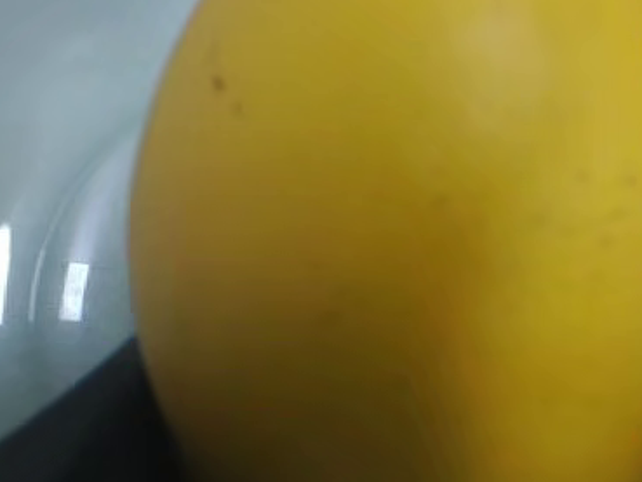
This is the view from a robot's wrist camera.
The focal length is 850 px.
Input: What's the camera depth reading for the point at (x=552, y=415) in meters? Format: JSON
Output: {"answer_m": 0.077}
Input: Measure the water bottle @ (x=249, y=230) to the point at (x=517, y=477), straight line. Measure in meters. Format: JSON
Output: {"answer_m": null}
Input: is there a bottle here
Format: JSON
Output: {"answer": false}
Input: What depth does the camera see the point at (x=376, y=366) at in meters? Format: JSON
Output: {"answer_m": 0.076}
